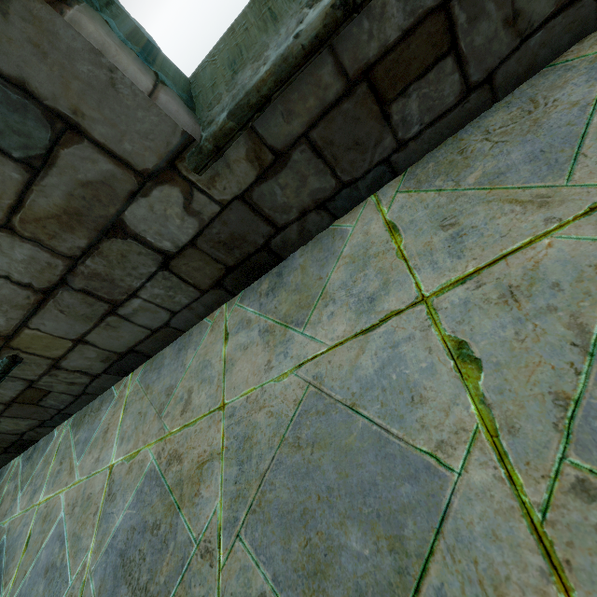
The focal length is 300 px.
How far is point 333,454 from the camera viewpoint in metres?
1.16

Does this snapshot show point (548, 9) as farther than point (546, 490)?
Yes

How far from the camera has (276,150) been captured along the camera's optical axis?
1387 millimetres

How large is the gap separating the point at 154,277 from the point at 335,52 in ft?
4.86

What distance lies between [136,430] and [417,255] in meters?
2.19

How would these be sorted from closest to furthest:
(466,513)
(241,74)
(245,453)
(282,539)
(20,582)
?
(466,513)
(282,539)
(241,74)
(245,453)
(20,582)

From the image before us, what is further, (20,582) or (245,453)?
(20,582)

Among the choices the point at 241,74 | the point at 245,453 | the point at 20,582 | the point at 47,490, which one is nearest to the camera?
the point at 241,74

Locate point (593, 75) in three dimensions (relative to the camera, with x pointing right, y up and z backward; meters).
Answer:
(1.15, 0.87, -1.17)

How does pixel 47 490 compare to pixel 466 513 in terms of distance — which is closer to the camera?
pixel 466 513

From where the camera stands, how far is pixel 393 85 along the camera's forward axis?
49.7 inches

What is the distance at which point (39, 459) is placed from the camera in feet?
10.1

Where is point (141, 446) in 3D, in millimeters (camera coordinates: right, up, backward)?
(-1061, -998, -2016)

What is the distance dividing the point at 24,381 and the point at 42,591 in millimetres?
1455

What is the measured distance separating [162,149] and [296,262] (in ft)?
2.92

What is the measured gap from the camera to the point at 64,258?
5.32 ft

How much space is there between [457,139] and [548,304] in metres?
0.94

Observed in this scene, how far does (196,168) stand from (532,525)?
1681 mm

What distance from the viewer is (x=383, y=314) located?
129 centimetres

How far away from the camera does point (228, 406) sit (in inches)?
65.1

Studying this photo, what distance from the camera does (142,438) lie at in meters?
2.05

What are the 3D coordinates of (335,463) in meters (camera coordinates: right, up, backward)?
(0.14, -0.63, -1.15)

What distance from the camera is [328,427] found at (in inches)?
48.3
